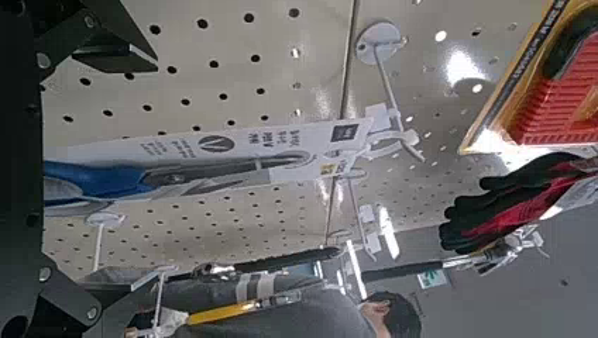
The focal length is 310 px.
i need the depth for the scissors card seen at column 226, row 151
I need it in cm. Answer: 15.5cm or so.
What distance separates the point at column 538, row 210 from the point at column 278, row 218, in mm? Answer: Looks like 315mm.
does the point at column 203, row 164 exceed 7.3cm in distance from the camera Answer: Yes
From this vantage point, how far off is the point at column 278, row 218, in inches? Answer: Roughly 16.6in from the viewpoint.
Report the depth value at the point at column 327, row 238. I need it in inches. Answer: 20.3in from the camera.
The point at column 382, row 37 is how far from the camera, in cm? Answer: I'd say 21.9cm.
